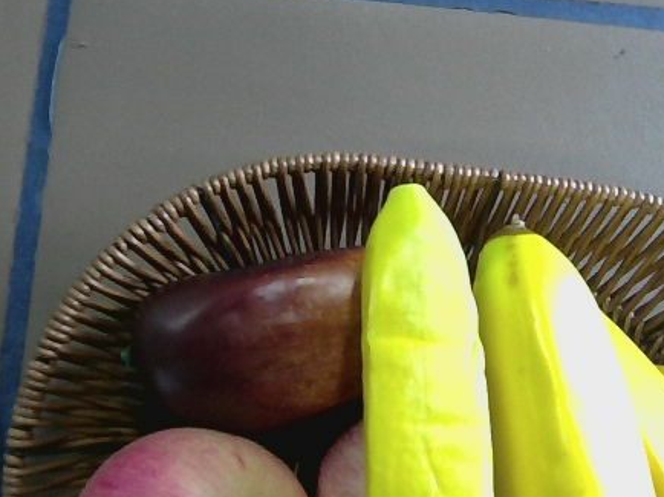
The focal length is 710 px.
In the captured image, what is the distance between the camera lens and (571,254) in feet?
0.940

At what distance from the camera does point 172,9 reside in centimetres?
30.0

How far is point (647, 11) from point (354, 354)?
20.8cm

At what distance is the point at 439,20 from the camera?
12.20 inches

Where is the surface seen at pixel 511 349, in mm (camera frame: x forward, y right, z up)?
(203, 51, -29)

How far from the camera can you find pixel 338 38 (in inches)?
12.03

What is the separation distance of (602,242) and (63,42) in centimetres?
23.4

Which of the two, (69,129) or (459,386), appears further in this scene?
(69,129)

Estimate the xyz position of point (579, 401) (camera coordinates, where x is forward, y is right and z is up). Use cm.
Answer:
(19.6, 6.7, -4.2)

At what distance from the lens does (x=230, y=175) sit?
0.249 metres

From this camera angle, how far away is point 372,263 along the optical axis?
8.38 inches

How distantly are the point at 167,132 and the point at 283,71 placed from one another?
5.6 centimetres

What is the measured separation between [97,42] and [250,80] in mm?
67

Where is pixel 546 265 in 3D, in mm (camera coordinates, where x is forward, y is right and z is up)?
(215, 64, -5)

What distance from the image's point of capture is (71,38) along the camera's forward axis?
296 mm

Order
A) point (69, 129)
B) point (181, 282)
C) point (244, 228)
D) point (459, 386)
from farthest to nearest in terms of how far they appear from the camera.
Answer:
point (69, 129) > point (244, 228) > point (181, 282) > point (459, 386)

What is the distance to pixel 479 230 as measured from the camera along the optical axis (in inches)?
10.92

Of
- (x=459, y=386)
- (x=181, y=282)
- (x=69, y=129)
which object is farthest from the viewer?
(x=69, y=129)

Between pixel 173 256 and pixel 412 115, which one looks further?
pixel 412 115

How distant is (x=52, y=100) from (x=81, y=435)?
0.456 feet

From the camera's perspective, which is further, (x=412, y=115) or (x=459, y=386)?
(x=412, y=115)

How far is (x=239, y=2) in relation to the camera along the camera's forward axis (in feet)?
0.994

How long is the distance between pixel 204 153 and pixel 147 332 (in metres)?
0.091
